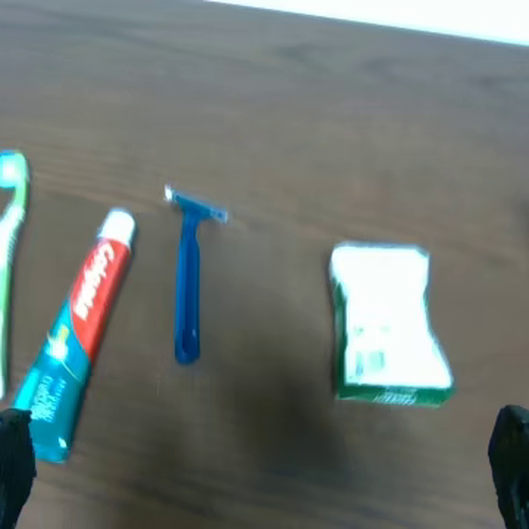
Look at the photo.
<question>If you kept only the pixel columns with index above width / 2, would the toothpaste tube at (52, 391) still be visible?</question>
<answer>no</answer>
<question>Suppose each object is pasted where the other one was. Is the white-green packet at (391, 369) now to the left or right of the toothpaste tube?</question>
<answer>left</answer>
